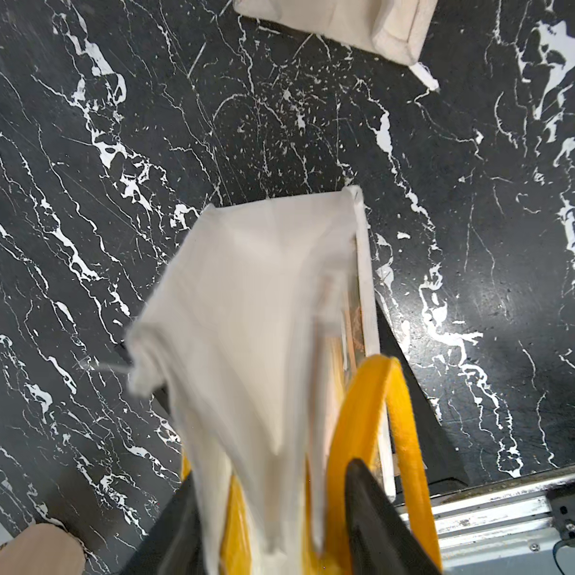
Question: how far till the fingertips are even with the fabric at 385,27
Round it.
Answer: Estimated 22 centimetres.

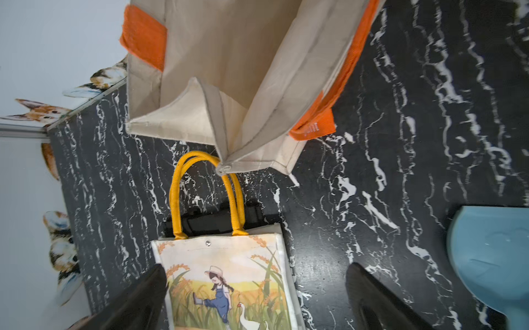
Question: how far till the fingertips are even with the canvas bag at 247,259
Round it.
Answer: Estimated 19 centimetres.

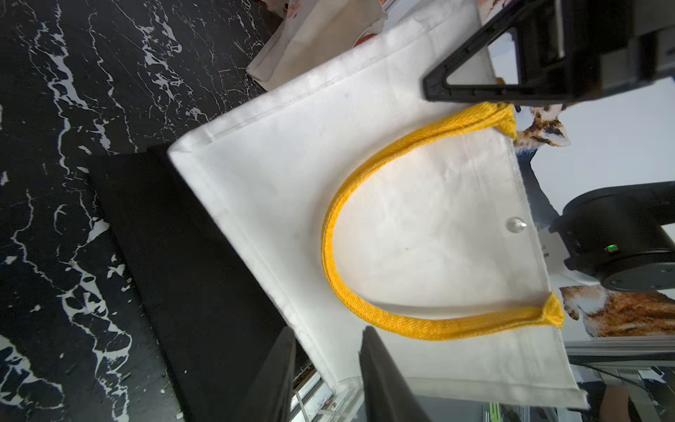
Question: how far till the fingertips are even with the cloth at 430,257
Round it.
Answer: Estimated 10 centimetres.

